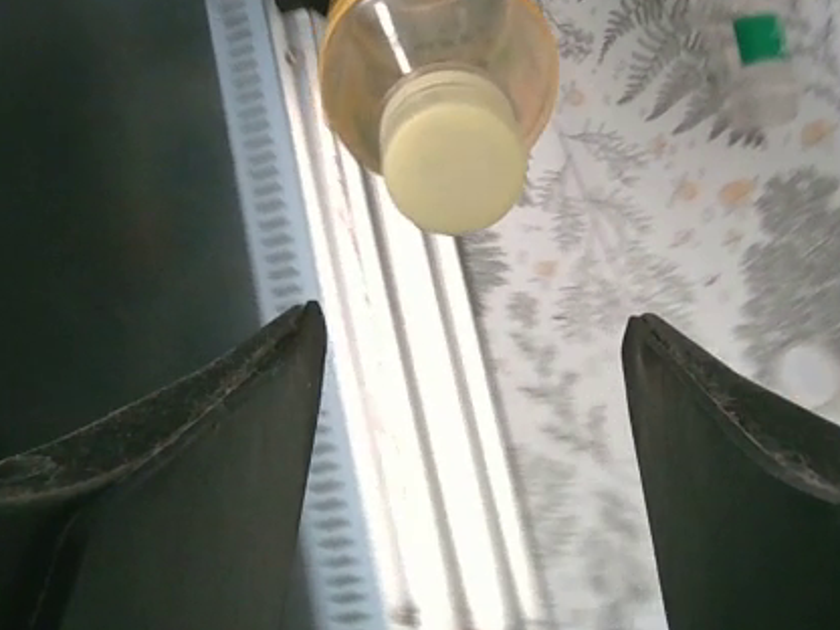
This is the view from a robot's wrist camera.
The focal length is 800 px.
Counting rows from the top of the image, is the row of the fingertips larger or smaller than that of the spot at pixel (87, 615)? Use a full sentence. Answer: The row number is smaller for the fingertips.
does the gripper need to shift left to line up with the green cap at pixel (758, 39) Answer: no
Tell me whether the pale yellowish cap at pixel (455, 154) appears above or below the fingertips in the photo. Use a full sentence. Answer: In the photo, the pale yellowish cap at pixel (455, 154) is above the fingertips.
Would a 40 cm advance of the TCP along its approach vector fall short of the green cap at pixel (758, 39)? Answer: no
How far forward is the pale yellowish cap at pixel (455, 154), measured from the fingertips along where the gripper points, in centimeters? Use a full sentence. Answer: For the fingertips to be even with the pale yellowish cap at pixel (455, 154), the arm must advance 3.3 cm.
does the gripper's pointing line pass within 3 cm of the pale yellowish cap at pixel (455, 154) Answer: yes
